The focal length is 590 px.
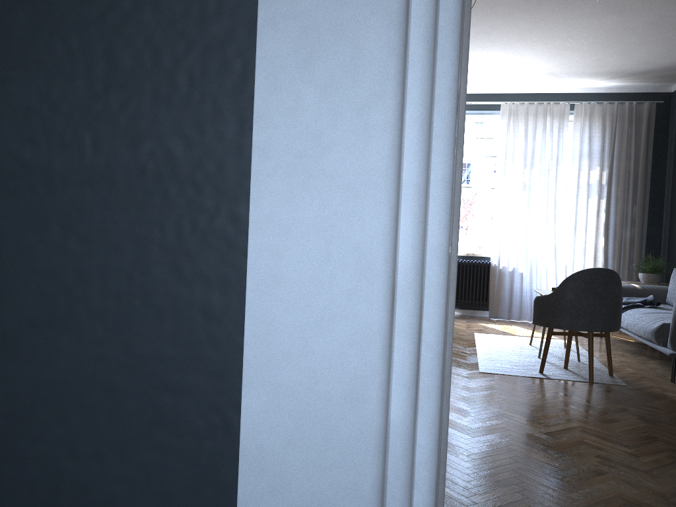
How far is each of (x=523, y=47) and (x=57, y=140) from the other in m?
6.43

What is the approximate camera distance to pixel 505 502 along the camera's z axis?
2099 millimetres

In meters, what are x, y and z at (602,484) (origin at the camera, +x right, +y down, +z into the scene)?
(1.04, 0.87, 2.30)

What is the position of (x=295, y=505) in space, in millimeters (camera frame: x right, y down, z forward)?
(-23, 129, 311)

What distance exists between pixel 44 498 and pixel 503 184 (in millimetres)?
7550

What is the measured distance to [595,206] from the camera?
7.30 metres

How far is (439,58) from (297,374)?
0.19 metres

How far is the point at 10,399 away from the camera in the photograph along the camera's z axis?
38 centimetres

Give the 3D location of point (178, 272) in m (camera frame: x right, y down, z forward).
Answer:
(-0.10, 0.01, 0.35)

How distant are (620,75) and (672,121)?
98cm

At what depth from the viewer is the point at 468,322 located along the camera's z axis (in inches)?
280

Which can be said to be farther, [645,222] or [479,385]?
[645,222]

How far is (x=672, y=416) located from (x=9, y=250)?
375 cm

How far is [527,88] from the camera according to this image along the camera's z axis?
755cm

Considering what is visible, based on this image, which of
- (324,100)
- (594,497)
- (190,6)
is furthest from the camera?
(594,497)

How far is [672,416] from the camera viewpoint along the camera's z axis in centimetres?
333

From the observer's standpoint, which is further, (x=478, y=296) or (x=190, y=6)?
(x=478, y=296)

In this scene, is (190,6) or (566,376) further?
(566,376)

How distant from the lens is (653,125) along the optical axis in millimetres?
7141

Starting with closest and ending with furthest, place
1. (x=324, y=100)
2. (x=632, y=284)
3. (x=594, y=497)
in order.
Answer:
(x=324, y=100), (x=594, y=497), (x=632, y=284)

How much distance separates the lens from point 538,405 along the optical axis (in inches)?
136

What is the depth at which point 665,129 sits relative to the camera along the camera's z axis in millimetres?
7264

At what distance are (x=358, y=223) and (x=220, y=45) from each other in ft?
0.46
